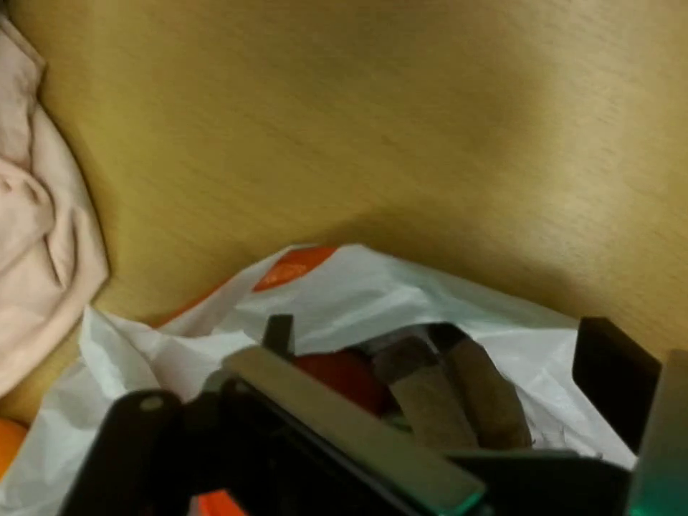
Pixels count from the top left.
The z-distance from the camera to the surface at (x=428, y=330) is 26.9 centimeters.
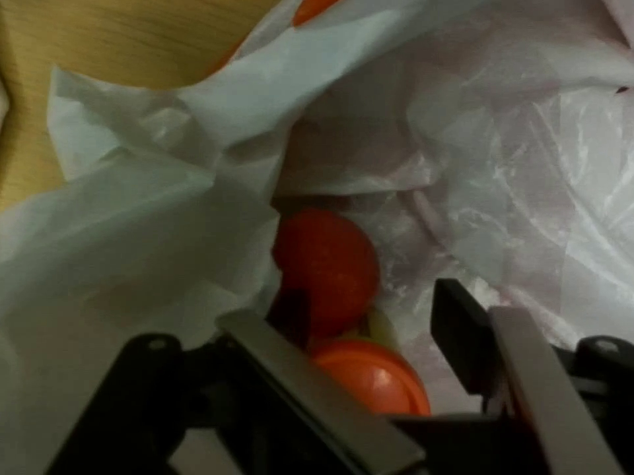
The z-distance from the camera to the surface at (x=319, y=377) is 9.6 centimeters.
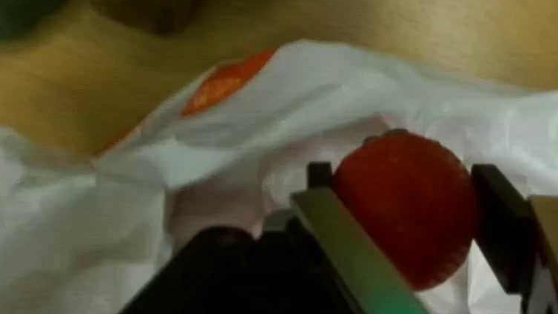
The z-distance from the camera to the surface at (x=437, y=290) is 26.9 centimeters.
